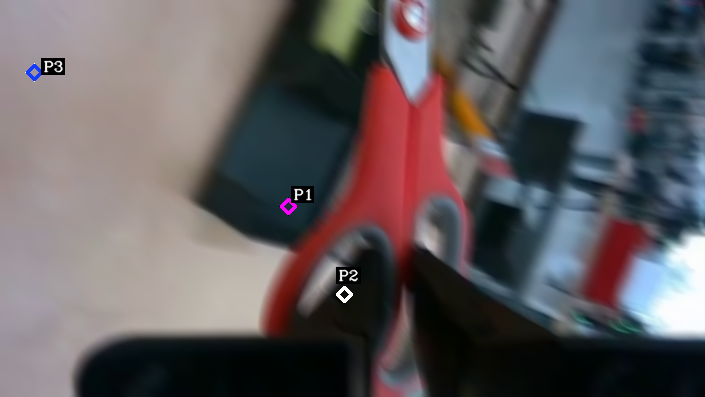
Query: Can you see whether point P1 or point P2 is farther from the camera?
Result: Point P1
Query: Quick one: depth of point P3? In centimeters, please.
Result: 14.9 centimeters
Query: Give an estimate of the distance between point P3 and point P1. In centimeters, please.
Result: 16.2 centimeters
